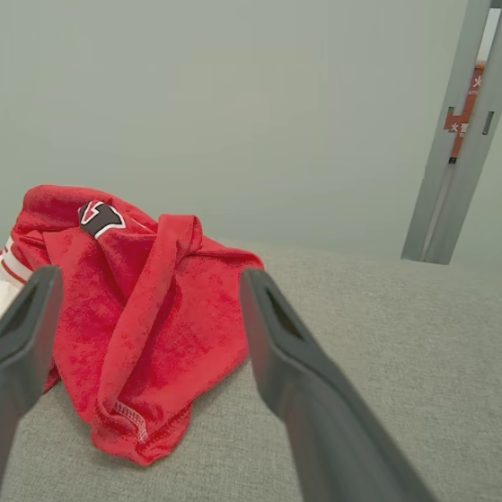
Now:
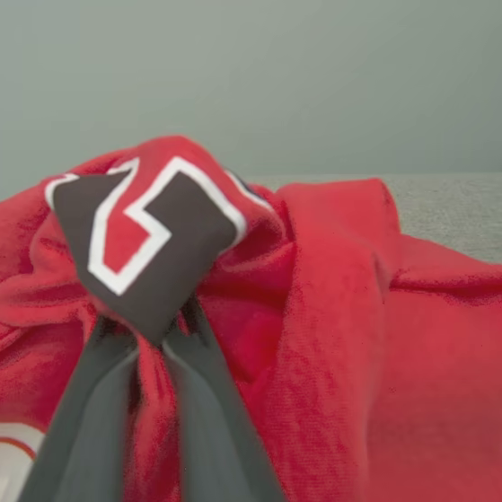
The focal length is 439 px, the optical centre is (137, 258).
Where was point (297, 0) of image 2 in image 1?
[234, 147]
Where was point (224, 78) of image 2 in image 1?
[185, 188]
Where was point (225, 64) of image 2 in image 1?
[187, 179]
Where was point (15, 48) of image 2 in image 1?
[50, 144]
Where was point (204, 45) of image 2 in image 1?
[174, 164]
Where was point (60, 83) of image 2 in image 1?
[75, 173]
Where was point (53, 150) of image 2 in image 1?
hidden
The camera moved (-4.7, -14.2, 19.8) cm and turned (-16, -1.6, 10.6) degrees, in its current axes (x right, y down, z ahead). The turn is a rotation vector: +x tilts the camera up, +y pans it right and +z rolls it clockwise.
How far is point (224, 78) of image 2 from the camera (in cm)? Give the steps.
Match in image 1: (185, 188)
Lens distortion: small
With the camera's turn undone = (185, 188) rotated by (16, 1.6, -10.6) degrees = (175, 43)
Shift in x = 175 − 224 = -49 px
Pixels from centre = 175 − 137 = 38 px
Depth = (focal length × move right − pixels from centre × move ahead) / shift = (439 × (-4.7) − 38 × 19.8) / (-49) = (-2063.3 − 752.4) / (-49) = -2815.7 / (-49) = 57.5 cm
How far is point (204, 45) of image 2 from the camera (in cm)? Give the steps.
Match in image 1: (174, 164)
Lens distortion: small
With the camera's turn undone = (174, 164) rotated by (16, 1.6, -10.6) degrees = (159, 17)
Shift in x = 159 − 204 = -45 px
Pixels from centre = 159 − 137 = 22 px
Depth = (focal length × move right − pixels from centre × move ahead) / shift = (439 × (-4.7) − 22 × 19.8) / (-45) = (-2063.3 − 435.6) / (-45) = -2498.9 / (-45) = 55.5 cm
